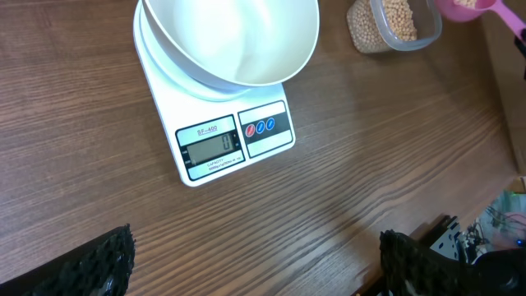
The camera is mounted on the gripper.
fingertip plane to the pink scoop - 316 mm
the red button L-R distance from jaws - 14 mm left
L/R offset from the jaws to the scale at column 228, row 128 - 38 mm left
remaining end effector advance to the scale - 202 mm
the pink scoop lateral position vs fingertips - 252 mm right
end effector to the red button axial - 215 mm
